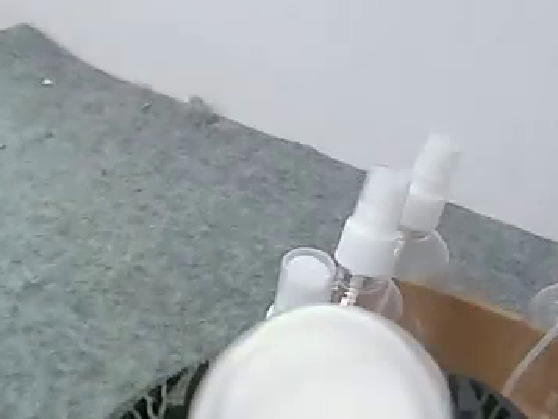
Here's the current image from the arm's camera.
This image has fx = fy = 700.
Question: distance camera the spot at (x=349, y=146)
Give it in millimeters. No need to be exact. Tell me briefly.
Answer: 543 mm or so.

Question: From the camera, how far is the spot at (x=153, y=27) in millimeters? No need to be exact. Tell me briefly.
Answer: Estimated at 603 mm.

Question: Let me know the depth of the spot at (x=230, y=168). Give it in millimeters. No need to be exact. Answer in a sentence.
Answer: I'd estimate 534 mm.

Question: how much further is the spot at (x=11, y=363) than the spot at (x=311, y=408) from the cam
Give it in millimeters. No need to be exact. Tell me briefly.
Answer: Approximately 264 mm.

